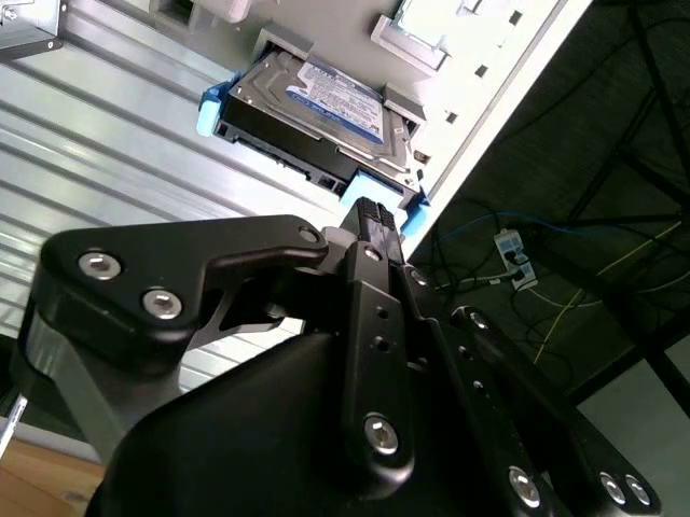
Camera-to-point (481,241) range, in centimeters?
Roughly 135.6 centimeters.
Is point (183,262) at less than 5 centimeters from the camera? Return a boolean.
False
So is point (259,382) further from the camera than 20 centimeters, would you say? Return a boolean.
False
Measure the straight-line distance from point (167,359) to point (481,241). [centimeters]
Roughly 136.9 centimeters.
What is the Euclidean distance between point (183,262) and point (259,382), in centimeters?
Roughly 2.9 centimeters.
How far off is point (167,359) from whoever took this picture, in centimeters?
Roughly 7.1 centimeters.
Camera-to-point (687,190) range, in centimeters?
Roughly 108.0 centimeters.
